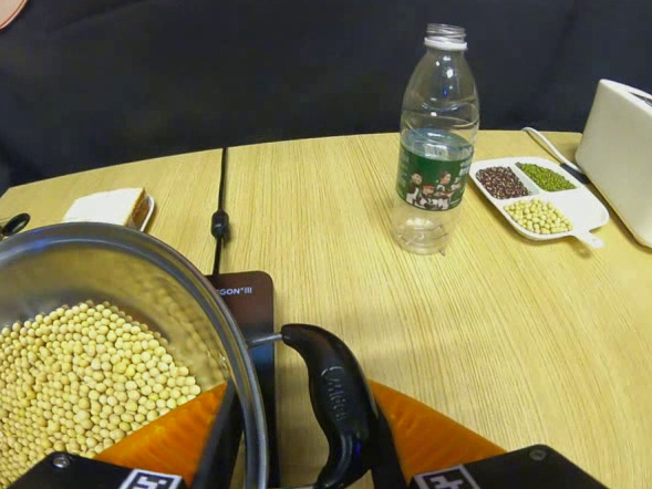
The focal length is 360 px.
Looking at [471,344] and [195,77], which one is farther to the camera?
[195,77]

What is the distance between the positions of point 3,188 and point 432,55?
2.832ft

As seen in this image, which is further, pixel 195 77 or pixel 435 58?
pixel 195 77

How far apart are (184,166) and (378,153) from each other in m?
0.27

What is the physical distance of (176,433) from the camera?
0.311 ft

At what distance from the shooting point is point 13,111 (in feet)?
1.39

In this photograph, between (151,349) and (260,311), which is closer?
(151,349)

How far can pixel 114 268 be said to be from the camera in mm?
178

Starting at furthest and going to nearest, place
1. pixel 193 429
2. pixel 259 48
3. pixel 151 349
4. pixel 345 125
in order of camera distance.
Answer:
1. pixel 345 125
2. pixel 259 48
3. pixel 151 349
4. pixel 193 429

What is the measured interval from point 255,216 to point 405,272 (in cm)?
17.3

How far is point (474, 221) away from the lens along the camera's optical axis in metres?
0.36

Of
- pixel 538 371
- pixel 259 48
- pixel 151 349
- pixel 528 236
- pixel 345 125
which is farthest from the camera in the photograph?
pixel 345 125

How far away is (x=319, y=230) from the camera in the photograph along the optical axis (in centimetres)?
35.6

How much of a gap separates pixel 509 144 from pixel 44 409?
64.5 centimetres

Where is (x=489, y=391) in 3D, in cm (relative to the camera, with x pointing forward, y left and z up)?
(21.8, -12.1, -12.0)

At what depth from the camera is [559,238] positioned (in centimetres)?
32.9

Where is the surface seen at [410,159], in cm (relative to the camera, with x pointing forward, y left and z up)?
(26.3, -6.6, 7.3)

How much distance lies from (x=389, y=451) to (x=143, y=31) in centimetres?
59.5

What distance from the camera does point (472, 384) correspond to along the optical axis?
0.734ft

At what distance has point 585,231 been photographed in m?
0.32

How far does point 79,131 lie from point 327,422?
0.65m

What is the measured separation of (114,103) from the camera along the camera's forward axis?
1.526 ft

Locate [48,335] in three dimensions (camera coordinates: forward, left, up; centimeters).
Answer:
(18.1, 18.8, -7.4)
